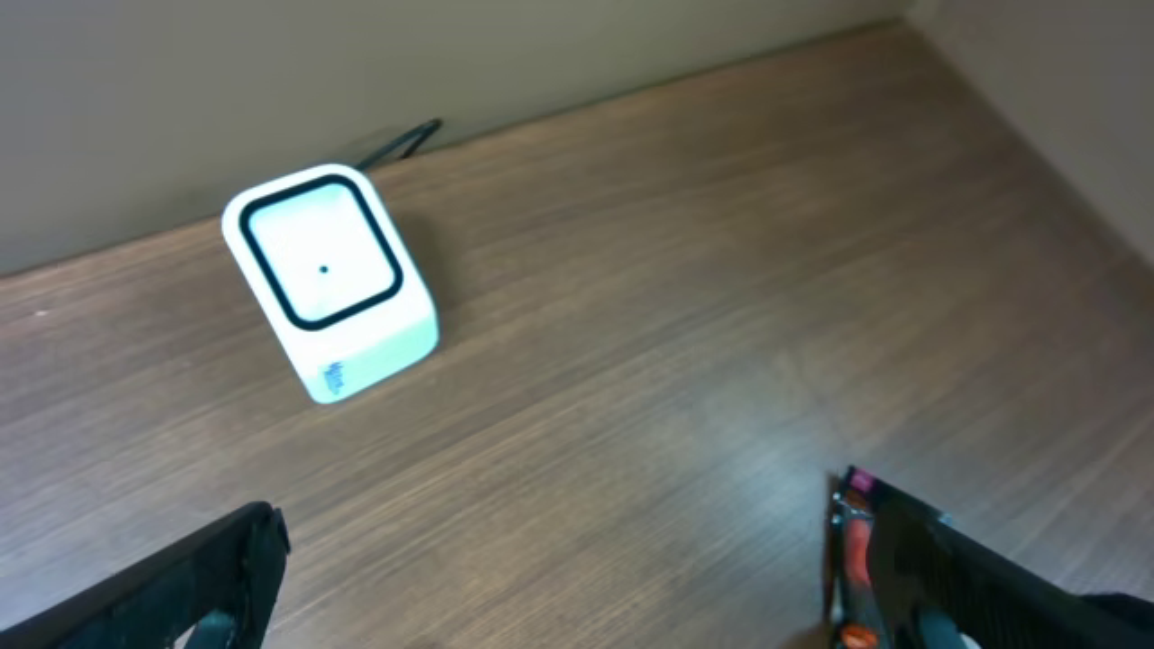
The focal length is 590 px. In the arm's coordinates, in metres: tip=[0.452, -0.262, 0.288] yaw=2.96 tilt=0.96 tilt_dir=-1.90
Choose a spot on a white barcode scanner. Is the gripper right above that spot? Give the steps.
White barcode scanner: at (307, 224)
Spot straight below the gripper: (472, 604)
Gap right in the image ≈ -0.121 m
Gap up in the image ≈ 0.200 m
Image right, in the arm's axes = (cos(yaw), sin(yaw)) = (cos(2.96), sin(2.96)) = (-0.984, 0.181)
Image up, in the arm's axes = (-sin(yaw), cos(yaw)) = (-0.181, -0.984)
Move = gap right * image right + gap up * image up = -0.121 * (-0.984, 0.181) + 0.200 * (-0.181, -0.984) = (0.083, -0.219) m
New position = tip + move = (0.452, -0.262) + (0.083, -0.219) = (0.535, -0.481) m
Distance to move = sqrt(0.083^2 + (-0.219)^2) = 0.234 m
Lined up (within 0.02 m)? 0.234 >= 0.02, so no
